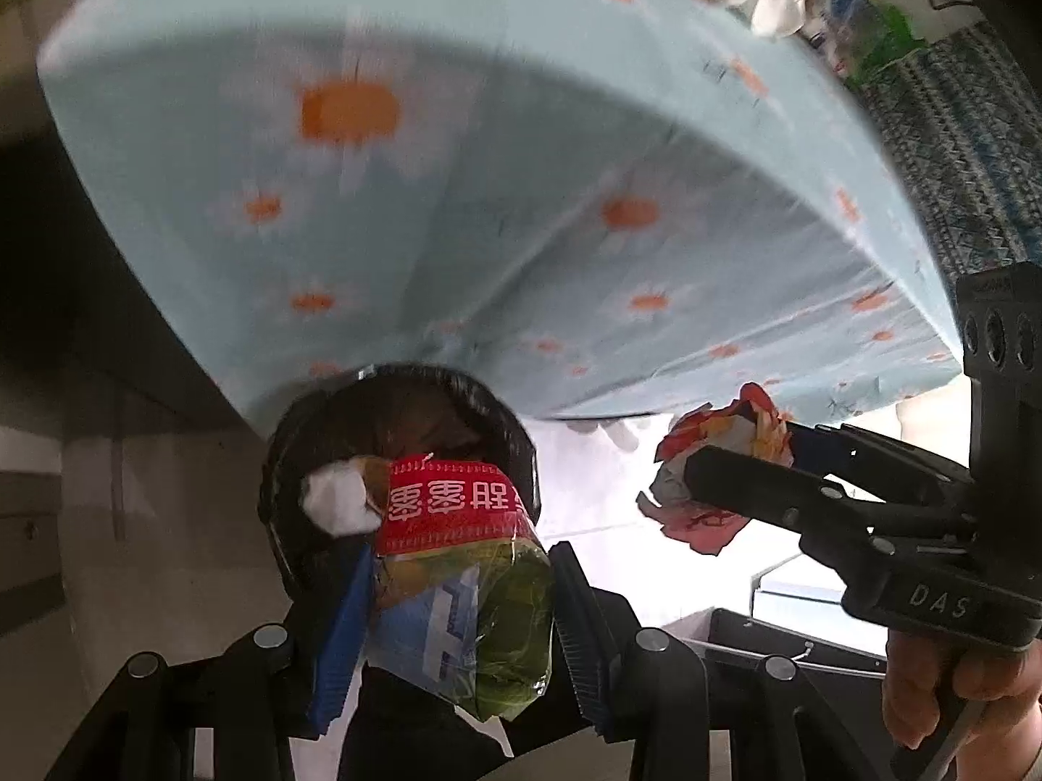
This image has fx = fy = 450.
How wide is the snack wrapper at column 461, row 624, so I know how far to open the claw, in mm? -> 44mm or so.
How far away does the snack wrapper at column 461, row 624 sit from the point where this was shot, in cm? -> 10.0cm, roughly.
